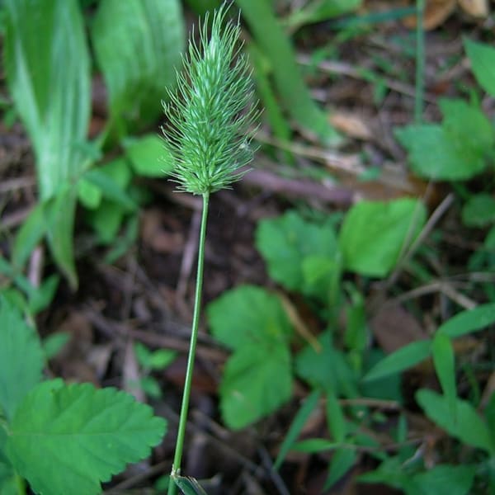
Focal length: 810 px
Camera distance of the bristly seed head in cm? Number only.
28.6
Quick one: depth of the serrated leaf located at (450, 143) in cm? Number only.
43.6
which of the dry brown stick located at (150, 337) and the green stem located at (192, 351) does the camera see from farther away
dry brown stick
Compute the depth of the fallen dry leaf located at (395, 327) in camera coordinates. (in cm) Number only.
42.8
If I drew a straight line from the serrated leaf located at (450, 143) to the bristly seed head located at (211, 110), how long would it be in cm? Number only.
19.4
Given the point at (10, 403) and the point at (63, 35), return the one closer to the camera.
point at (10, 403)
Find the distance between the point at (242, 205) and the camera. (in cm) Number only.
49.6
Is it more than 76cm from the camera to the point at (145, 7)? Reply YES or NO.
NO
